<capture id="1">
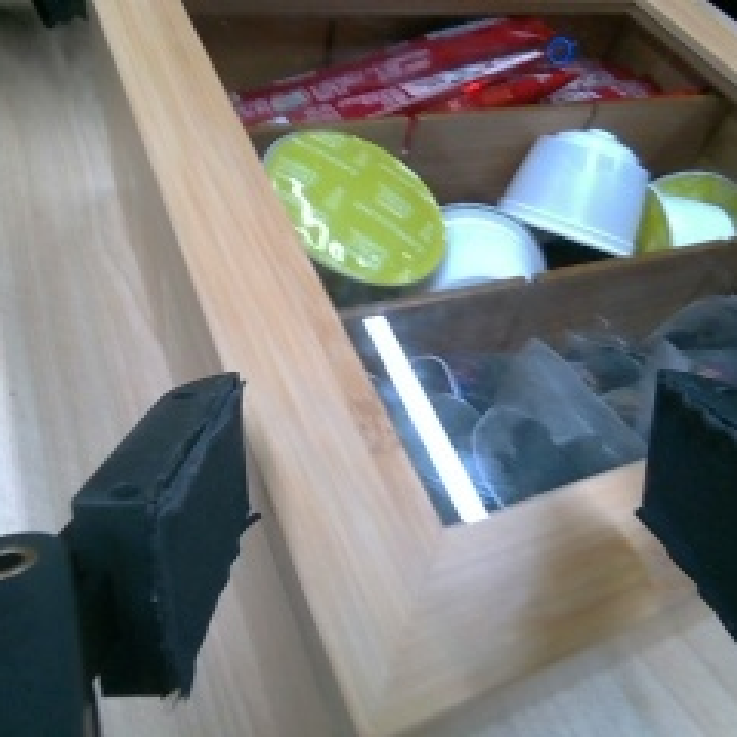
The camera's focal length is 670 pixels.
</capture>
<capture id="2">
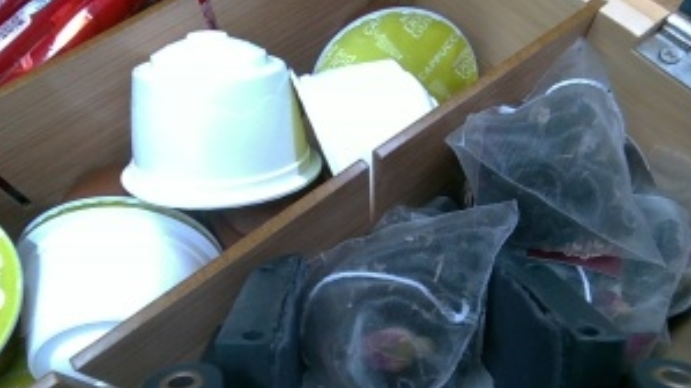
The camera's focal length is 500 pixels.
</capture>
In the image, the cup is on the left.
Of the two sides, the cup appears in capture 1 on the right.
